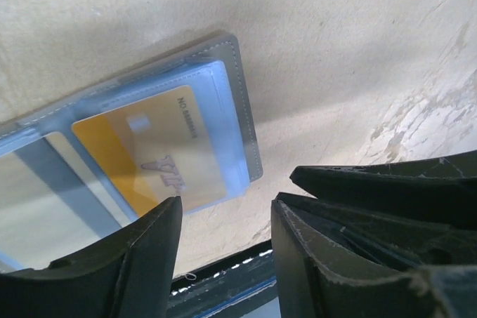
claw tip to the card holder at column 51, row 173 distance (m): 0.082
